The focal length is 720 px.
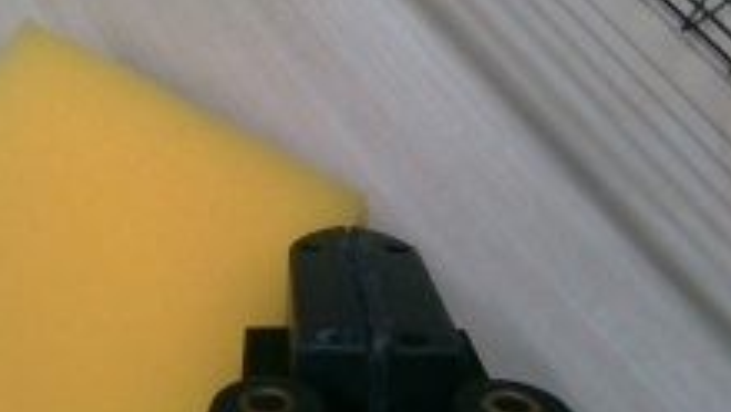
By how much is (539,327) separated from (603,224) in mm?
23

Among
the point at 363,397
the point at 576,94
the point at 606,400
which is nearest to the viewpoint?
the point at 363,397

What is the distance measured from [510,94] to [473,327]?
4.7 cm

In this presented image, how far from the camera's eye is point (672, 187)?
0.141 meters

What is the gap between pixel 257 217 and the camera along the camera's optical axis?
0.124 meters

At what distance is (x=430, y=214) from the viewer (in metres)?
0.139

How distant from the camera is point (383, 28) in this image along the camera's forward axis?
0.505 feet

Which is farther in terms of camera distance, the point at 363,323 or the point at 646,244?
the point at 646,244

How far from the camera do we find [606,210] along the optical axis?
0.140m

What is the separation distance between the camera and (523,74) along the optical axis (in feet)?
0.492

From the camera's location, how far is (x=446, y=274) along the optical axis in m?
0.135

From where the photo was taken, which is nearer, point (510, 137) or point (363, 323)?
point (363, 323)

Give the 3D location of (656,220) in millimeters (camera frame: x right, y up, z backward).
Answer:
(52, -3, -139)

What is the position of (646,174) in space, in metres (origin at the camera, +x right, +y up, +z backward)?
(0.052, 0.006, -0.142)

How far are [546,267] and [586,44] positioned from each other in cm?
4.8

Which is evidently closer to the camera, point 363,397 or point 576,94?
point 363,397

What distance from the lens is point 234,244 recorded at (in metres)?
0.121

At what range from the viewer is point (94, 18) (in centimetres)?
15.6

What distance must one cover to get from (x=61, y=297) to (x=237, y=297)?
0.030m

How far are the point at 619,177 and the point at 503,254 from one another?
27 mm

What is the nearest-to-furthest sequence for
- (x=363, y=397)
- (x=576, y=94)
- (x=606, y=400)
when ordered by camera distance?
(x=363, y=397) → (x=606, y=400) → (x=576, y=94)

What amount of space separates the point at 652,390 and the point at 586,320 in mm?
15

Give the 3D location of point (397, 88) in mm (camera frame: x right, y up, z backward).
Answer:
(6, 24, -149)
